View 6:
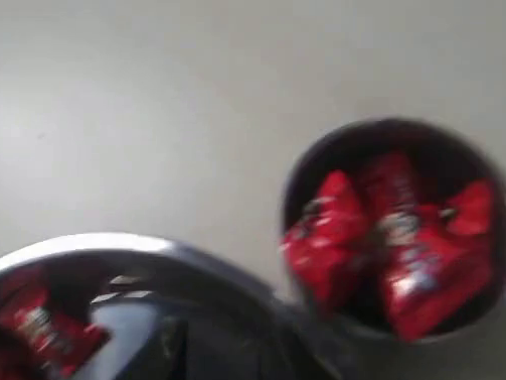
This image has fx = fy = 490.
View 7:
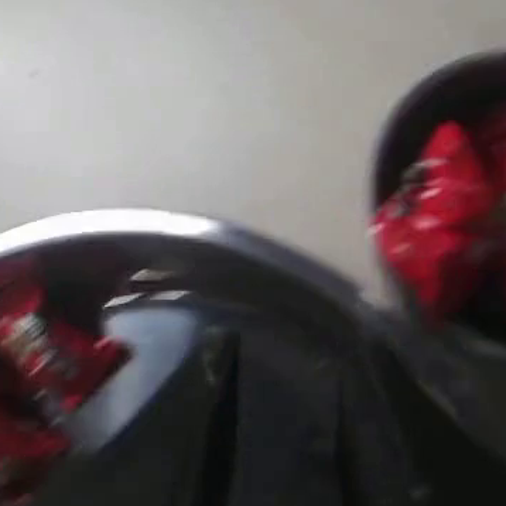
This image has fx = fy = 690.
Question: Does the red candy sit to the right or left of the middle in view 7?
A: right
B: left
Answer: B

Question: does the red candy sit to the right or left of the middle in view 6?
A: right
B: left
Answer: B

